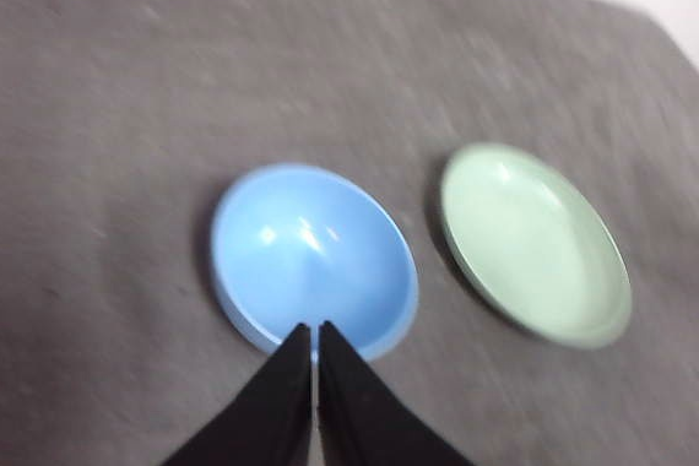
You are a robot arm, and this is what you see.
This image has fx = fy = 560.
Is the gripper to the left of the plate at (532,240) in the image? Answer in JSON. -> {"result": true}
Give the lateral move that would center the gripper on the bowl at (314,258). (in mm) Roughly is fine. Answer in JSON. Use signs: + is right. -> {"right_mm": -2}
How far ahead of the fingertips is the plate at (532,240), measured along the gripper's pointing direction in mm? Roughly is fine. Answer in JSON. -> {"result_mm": 372}
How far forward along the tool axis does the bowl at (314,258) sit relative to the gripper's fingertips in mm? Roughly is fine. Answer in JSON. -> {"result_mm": 255}
